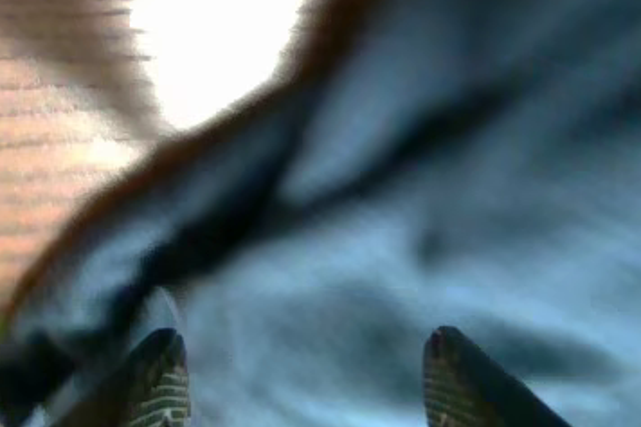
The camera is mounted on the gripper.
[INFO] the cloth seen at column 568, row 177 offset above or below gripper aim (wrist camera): 0.5 inches up
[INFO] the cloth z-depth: 4.9 inches
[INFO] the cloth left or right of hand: right
